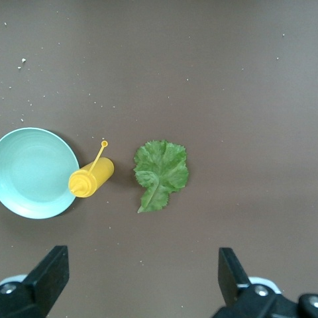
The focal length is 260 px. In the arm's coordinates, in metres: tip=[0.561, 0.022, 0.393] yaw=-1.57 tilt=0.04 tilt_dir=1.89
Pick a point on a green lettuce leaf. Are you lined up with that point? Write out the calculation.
Green lettuce leaf: pixel (161, 172)
Where the gripper would land: (162, 165)
Offset right in the picture ≈ -0.003 m
Offset up in the picture ≈ -0.016 m
Picture right, in the arm's axes = (cos(yaw), sin(yaw)) = (cos(-1.57), sin(-1.57)) = (0.001, -1.000)
Picture up, in the arm's axes = (-sin(yaw), cos(yaw)) = (1.000, 0.001)
Move = offset right × picture right + offset up × picture up = -0.003 × (0.001, -1.000) + (-0.016) × (1.000, 0.001) = (-0.016, 0.003) m
New position = tip + move = (0.561, 0.022) + (-0.016, 0.003) = (0.545, 0.025) m
Length of the move = √((-0.016)² + 0.003²) = 0.016 m
Lined up (within 0.02 m)? 0.016 < 0.02, so yes
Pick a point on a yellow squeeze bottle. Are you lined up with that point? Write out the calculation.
Yellow squeeze bottle: pixel (91, 177)
Where the gripper would land: (162, 165)
Offset right in the picture ≈ -0.112 m
Offset up in the picture ≈ -0.001 m
Picture right, in the arm's axes = (cos(yaw), sin(yaw)) = (cos(-1.57), sin(-1.57)) = (0.001, -1.000)
Picture up, in the arm's axes = (-sin(yaw), cos(yaw)) = (1.000, 0.001)
Move = offset right × picture right + offset up × picture up = -0.112 × (0.001, -1.000) + (-0.001) × (1.000, 0.001) = (-0.001, 0.112) m
New position = tip + move = (0.561, 0.022) + (-0.001, 0.112) = (0.560, 0.134) m
Length of the move = √((-0.001)² + 0.112²) = 0.112 m
Lined up (within 0.02 m)? 0.112 ≥ 0.02, so no
